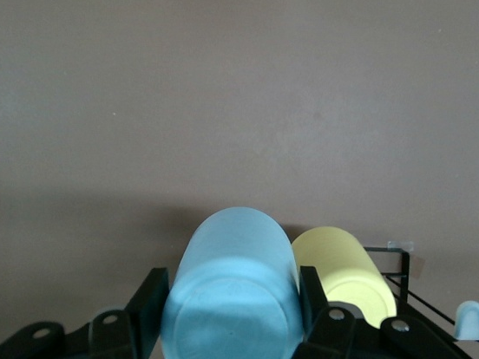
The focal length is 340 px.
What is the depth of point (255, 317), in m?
0.134
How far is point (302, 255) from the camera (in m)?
0.262
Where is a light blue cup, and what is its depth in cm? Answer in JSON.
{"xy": [232, 307], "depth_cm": 13.4}
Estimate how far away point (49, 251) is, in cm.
35.2
